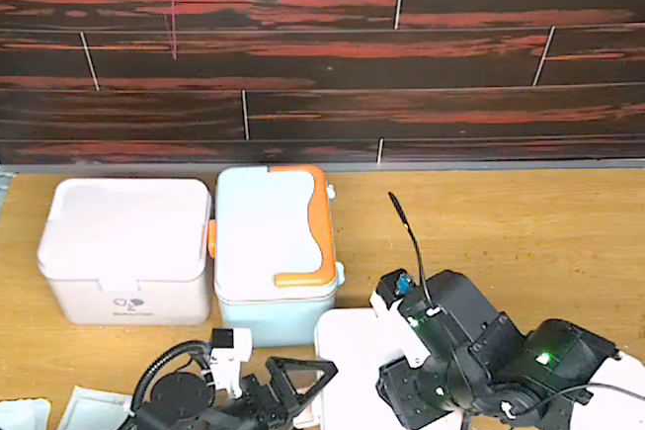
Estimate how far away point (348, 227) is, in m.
1.151
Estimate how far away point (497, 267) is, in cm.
110.1
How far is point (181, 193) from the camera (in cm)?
100.4
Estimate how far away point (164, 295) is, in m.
0.971
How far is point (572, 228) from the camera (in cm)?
114.2
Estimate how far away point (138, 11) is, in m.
1.004
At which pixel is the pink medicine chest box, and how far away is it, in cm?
(114, 252), 93.1 cm
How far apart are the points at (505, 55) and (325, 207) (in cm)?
36.4
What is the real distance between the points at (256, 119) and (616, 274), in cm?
60.8
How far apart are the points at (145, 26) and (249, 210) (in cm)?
30.8
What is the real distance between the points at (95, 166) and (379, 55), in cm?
53.1
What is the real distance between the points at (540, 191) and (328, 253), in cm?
46.4
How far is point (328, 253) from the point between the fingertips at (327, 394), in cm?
18.5
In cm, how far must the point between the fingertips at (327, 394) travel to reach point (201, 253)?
24.9
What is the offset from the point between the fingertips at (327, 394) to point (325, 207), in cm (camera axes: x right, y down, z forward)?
0.4, -22.1, 14.8
